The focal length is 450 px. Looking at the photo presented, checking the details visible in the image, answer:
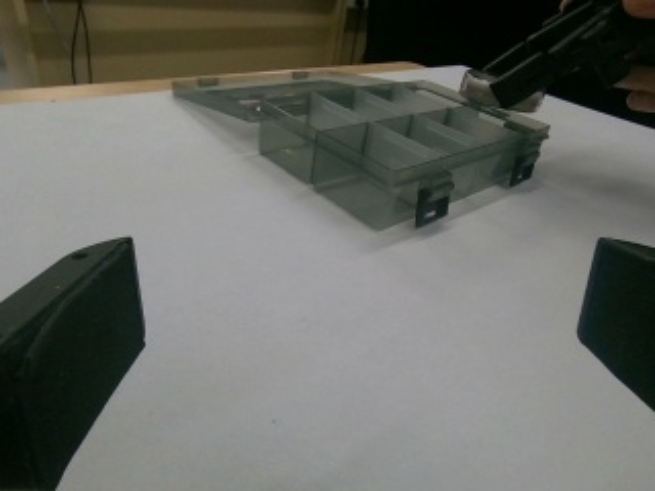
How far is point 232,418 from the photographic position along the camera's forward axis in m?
0.154

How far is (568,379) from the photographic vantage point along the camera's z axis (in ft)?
0.637

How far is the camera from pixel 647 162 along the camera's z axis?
0.452 meters

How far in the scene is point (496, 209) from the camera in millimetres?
319

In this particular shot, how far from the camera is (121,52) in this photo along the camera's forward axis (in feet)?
4.687

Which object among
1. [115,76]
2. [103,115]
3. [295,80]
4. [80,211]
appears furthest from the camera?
[115,76]

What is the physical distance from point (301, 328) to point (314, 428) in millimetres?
49

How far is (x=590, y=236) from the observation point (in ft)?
1.008

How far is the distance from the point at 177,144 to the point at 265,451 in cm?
25.1

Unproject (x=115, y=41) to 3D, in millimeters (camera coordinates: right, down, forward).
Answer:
(-684, -658, 1404)

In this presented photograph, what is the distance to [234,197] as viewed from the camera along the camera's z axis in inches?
10.99

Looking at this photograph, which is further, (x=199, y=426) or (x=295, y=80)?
(x=295, y=80)

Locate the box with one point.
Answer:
(391,154)

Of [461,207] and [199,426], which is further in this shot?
[461,207]

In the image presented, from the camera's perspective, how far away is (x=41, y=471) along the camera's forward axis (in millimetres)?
59

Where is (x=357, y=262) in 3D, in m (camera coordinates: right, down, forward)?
(0.016, 0.009, 0.242)

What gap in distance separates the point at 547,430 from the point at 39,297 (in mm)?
177

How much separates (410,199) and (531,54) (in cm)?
18.9
